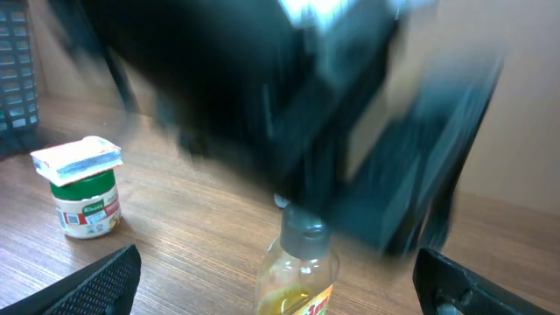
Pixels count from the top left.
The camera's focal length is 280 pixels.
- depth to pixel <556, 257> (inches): 16.2
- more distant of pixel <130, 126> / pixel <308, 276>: pixel <130, 126>
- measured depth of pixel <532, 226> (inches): 18.9
